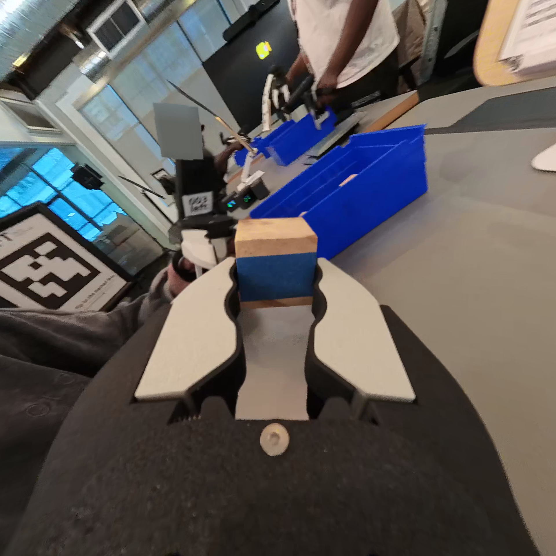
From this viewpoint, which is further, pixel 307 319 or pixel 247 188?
pixel 247 188

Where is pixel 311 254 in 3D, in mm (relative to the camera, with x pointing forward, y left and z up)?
(114, -16, 12)

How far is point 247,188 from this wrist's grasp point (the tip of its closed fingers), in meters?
0.81

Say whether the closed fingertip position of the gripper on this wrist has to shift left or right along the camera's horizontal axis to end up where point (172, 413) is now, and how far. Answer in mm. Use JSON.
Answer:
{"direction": "left", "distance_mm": 25}

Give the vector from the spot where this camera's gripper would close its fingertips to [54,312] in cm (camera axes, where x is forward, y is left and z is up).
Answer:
(26.2, 38.8, -7.0)

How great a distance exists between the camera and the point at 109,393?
0.200ft

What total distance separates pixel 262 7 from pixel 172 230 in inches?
160.96

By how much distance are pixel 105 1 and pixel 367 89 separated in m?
4.25

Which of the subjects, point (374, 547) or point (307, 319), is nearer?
point (374, 547)

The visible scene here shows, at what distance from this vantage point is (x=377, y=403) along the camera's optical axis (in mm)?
60

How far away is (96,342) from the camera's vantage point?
1.351 feet

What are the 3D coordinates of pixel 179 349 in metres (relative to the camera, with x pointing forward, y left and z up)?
(0.073, 0.031, -0.022)

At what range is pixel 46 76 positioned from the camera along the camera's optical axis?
3336 mm

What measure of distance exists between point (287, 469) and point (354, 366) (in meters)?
0.03

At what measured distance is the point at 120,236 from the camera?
167.99 inches

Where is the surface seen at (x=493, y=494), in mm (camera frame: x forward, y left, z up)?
(45, -42, -42)

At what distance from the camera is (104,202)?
171.24 inches

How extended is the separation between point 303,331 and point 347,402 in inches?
10.39

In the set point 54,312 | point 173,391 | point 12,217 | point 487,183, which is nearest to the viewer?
point 173,391

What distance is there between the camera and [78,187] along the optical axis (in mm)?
4139

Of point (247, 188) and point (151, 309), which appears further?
point (247, 188)

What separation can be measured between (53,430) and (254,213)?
1.522 feet

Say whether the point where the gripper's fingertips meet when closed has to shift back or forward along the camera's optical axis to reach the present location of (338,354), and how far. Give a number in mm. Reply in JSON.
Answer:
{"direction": "back", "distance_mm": 71}

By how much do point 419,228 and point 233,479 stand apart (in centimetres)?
38.3

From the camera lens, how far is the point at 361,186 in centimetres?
34.7

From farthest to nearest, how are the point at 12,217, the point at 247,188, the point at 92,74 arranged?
the point at 92,74
the point at 247,188
the point at 12,217

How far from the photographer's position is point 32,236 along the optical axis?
1.871 feet
